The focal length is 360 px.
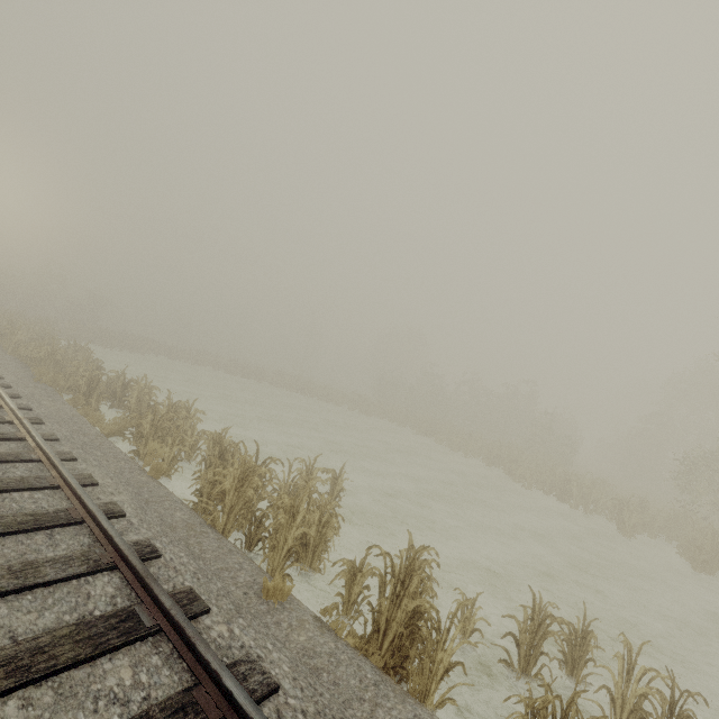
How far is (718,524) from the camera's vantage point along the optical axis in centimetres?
2241

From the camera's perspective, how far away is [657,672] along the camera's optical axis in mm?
4746

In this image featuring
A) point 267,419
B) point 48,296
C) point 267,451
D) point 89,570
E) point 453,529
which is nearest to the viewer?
point 89,570

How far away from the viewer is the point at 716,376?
2731 cm

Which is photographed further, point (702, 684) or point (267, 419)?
point (267, 419)

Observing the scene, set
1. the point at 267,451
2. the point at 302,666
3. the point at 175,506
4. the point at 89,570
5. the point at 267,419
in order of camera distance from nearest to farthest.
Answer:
the point at 302,666, the point at 89,570, the point at 175,506, the point at 267,451, the point at 267,419

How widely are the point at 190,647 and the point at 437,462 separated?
2189 cm

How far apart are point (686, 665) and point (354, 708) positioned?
850 centimetres

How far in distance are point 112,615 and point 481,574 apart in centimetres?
854

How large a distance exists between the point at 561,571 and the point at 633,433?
2868 cm

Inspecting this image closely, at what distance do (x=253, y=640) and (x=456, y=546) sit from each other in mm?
8295

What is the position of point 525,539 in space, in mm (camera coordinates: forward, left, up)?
(12680, -5845, -6360)

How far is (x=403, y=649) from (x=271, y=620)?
1760 mm

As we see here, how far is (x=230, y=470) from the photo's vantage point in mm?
6797

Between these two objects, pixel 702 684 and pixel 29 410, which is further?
pixel 29 410

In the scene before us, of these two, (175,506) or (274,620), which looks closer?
(274,620)

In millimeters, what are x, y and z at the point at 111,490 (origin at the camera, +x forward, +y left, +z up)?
(6289, 4334, -2290)

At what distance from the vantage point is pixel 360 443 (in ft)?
76.7

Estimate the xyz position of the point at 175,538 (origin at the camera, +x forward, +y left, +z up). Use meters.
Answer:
(5.57, 2.84, -2.77)

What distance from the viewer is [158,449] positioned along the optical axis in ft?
27.2

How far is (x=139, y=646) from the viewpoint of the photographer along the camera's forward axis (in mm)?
3465

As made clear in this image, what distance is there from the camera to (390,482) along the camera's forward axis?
1581cm
